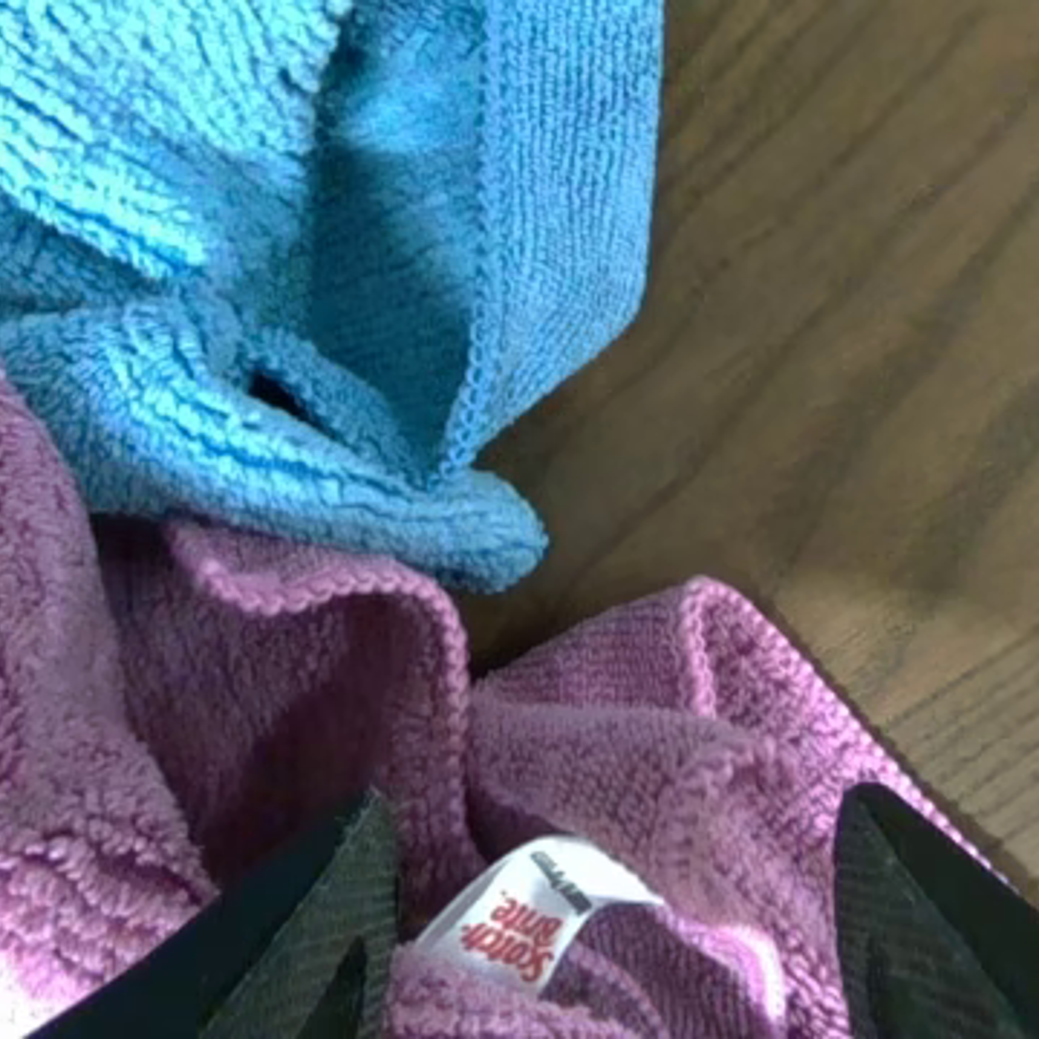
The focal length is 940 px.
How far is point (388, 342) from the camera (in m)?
0.146
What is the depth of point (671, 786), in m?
0.121
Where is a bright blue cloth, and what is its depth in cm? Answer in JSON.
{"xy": [275, 212], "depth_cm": 13.9}
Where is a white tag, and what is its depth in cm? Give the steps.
Pixel: (506, 927)
Edges: (463, 965), (611, 860)
Size in pixels = sqrt((611 - 463)**2 + (965 - 860)**2) = 181 px
Actual size ~ 2.2 cm
Depth = focal length * actual size / size in pixels = 940 * 2.2 / 181 = 11.4 cm
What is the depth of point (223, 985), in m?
0.058
